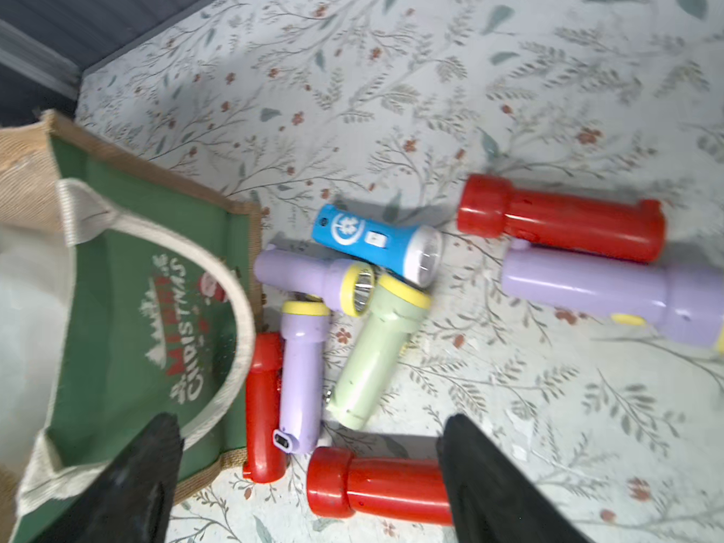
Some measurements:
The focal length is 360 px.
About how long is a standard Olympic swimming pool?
50 metres
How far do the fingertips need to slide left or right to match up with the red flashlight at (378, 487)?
Right by 4.6 cm
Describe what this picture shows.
Several red, purple, green and blue flashlights lie on a floral-patterned surface beside a green Christmas gift bag, with dark gripper fingers at the bottom edge.
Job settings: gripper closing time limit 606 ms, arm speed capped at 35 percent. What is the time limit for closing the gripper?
606 ms
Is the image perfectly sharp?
No, it's a bit soft and blurry.
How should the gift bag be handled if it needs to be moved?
Lift it gently by its handle so the bag doesn't tear or crumple.
